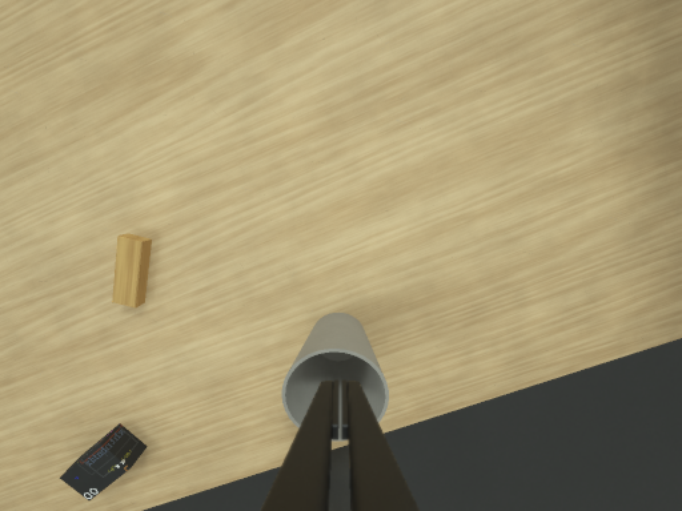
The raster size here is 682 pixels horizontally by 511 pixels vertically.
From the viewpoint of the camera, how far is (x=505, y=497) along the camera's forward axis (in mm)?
1557

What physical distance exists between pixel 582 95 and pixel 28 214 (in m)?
0.576

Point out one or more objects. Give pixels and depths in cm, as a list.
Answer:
- cup [335, 367]: 33.3 cm
- box [104, 462]: 35.0 cm
- block [131, 270]: 30.9 cm

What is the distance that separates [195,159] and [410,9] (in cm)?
24.7

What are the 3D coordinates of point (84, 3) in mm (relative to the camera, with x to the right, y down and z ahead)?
(-235, -231, 269)

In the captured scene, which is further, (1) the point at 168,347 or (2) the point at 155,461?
(2) the point at 155,461

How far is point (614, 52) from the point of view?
270mm

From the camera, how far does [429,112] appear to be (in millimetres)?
285

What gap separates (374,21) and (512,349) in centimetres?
37.0

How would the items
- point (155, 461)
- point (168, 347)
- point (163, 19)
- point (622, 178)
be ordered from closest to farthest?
point (163, 19) < point (622, 178) < point (168, 347) < point (155, 461)

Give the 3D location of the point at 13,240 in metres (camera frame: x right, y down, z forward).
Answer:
(-0.358, -0.017, 0.322)

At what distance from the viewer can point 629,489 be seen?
153.0cm

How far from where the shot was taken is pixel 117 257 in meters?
0.306

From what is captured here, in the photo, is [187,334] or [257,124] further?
[187,334]

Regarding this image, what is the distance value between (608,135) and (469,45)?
162mm

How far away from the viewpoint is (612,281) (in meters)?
0.320

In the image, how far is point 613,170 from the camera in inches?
11.57

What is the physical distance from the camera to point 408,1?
264mm
